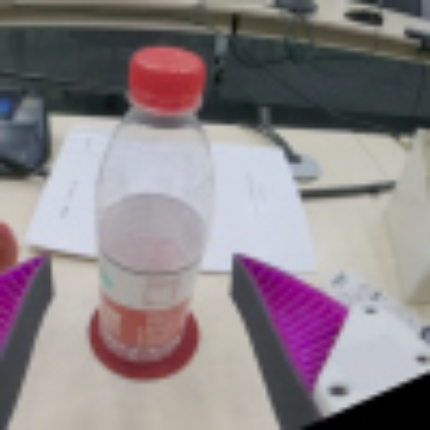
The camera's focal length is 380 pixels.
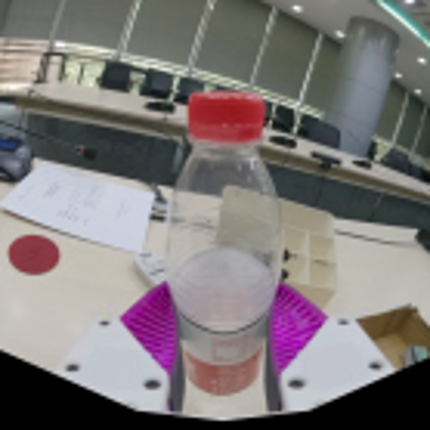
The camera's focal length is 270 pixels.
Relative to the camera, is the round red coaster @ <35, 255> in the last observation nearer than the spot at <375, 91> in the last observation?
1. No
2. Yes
2. Yes
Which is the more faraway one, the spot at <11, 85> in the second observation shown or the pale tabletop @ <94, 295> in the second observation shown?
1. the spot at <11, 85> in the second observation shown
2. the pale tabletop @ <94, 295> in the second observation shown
1. the spot at <11, 85> in the second observation shown
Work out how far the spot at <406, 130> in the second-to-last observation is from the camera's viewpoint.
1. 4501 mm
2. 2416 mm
2. 2416 mm
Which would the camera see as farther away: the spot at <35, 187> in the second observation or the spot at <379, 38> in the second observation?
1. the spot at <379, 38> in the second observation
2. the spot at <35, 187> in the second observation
1. the spot at <379, 38> in the second observation
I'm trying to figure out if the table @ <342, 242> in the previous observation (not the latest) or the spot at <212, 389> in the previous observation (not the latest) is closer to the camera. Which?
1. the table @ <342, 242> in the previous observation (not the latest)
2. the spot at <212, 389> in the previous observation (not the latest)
2. the spot at <212, 389> in the previous observation (not the latest)
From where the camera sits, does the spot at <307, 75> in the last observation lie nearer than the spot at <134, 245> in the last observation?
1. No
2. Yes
1. No
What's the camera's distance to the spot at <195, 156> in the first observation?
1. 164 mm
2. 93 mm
1. 164 mm
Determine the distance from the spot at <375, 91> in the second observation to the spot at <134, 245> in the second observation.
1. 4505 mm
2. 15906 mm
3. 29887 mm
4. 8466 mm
1. 4505 mm
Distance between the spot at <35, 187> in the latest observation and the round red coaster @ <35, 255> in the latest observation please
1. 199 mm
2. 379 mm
1. 199 mm
